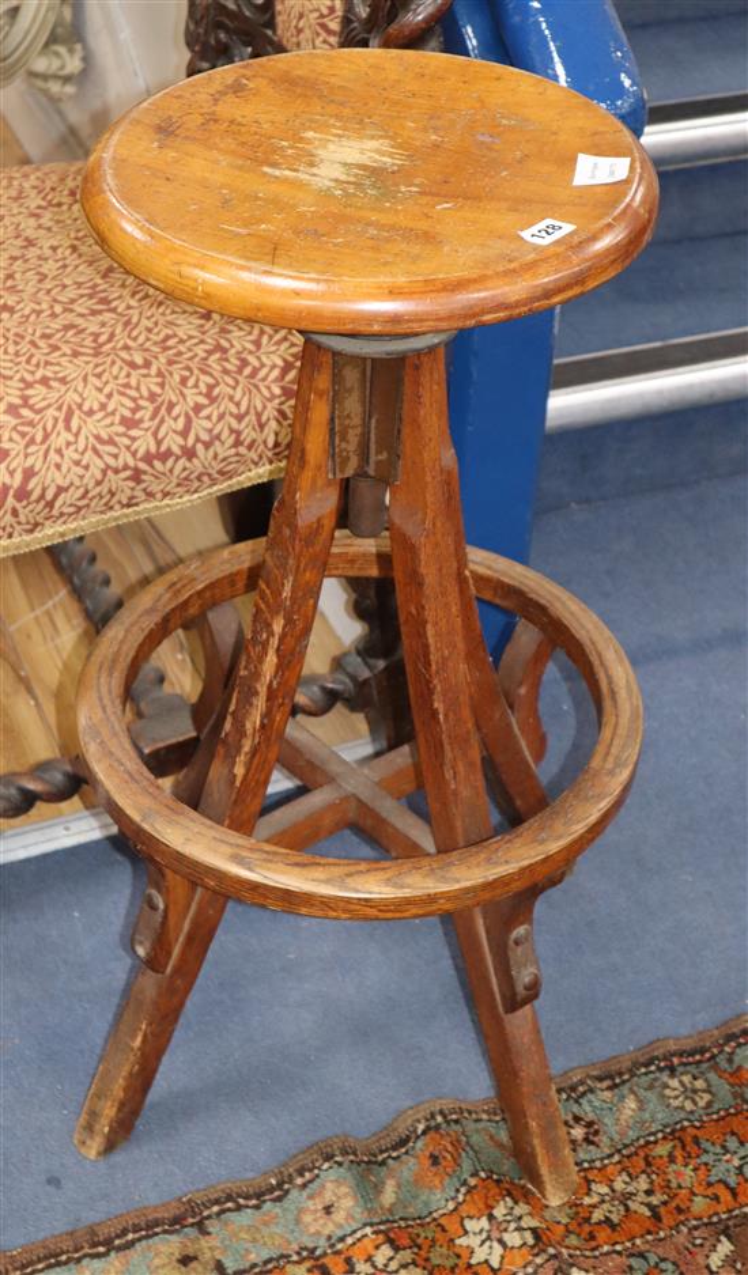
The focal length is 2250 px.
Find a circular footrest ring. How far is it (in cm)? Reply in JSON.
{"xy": [347, 876], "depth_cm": 154.1}
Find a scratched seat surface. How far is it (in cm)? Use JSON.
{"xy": [369, 192], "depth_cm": 142.3}
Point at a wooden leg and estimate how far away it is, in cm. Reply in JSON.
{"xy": [459, 752], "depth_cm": 164.3}
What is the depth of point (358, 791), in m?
1.909
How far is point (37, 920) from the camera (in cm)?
205.3
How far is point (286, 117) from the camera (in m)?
1.510
